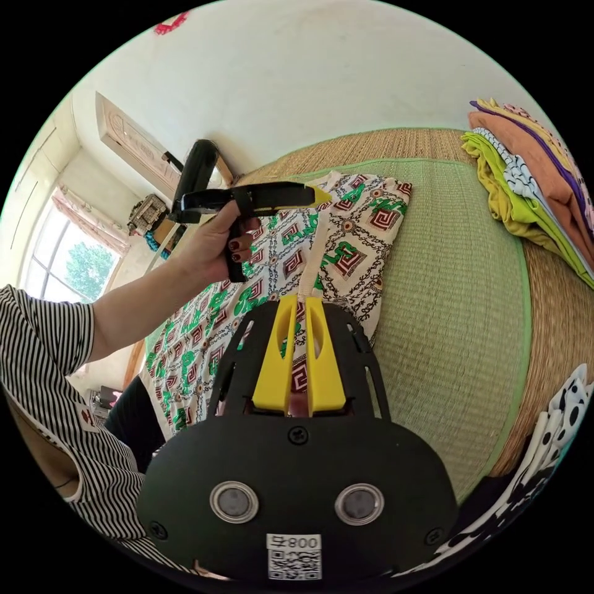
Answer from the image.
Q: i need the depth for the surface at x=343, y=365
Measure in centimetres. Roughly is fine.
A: 7
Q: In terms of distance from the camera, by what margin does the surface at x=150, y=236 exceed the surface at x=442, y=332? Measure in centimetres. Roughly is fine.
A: 154
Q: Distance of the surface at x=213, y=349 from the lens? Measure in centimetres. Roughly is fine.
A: 26
